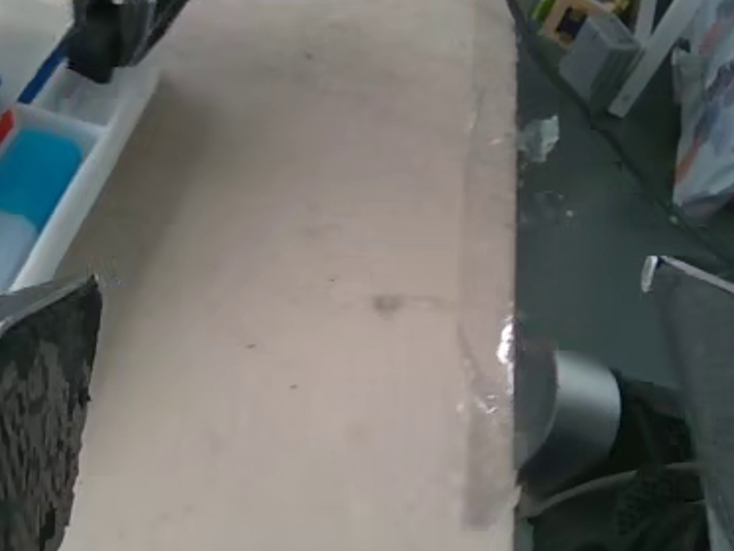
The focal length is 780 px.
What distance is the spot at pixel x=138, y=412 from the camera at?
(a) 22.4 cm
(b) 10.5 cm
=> (a) 22.4 cm
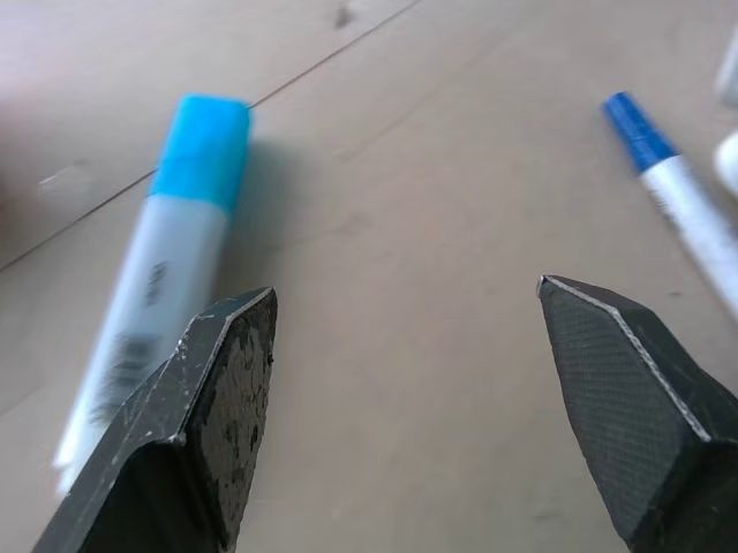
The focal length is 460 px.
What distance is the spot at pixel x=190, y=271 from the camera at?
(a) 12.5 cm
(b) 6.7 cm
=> (a) 12.5 cm
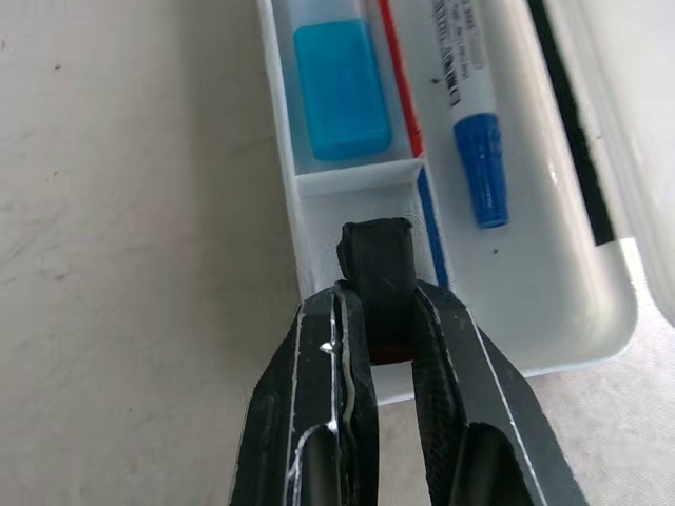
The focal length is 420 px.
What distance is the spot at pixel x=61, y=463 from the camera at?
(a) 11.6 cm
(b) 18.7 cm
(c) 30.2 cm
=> (a) 11.6 cm
